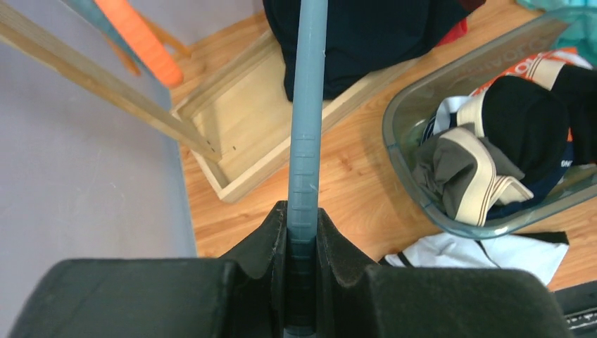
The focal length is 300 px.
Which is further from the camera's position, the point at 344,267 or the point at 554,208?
the point at 554,208

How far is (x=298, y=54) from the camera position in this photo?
12.2 cm

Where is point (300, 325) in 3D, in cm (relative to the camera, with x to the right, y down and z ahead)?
(-0.1, 5.4, 10.7)

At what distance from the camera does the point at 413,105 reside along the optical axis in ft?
1.625

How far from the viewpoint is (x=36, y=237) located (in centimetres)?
34.7

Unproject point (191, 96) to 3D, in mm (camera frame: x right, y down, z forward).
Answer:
(-234, -157, 630)

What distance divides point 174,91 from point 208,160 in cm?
23.8

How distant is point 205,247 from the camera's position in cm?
57.8

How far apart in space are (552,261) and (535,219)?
8.4 centimetres

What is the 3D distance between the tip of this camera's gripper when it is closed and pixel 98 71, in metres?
0.351

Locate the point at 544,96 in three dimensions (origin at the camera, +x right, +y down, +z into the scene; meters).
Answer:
(0.301, -0.094, 0.375)

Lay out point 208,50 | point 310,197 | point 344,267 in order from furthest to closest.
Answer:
1. point 208,50
2. point 310,197
3. point 344,267

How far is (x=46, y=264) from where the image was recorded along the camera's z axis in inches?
13.68

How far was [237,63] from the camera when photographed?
0.631m

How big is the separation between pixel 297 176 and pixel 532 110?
1.346 ft

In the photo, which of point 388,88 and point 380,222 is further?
point 388,88

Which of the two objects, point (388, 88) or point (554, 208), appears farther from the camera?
point (388, 88)

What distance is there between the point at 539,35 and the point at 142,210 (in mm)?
706

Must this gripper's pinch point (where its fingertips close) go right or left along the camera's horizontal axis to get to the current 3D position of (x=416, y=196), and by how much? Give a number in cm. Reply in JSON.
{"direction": "right", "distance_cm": 15.9}

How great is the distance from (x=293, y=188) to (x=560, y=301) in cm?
50.9

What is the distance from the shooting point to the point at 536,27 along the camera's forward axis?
0.446 meters

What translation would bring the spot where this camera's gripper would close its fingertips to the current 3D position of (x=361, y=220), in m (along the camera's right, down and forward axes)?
(0.098, 0.064, 0.367)

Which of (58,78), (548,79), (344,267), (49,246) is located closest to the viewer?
(344,267)

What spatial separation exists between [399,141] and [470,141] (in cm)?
13.7

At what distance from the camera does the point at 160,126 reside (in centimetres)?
45.7

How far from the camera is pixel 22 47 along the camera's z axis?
0.911 ft

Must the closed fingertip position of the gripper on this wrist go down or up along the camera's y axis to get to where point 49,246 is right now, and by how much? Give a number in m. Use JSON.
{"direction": "down", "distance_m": 0.070}
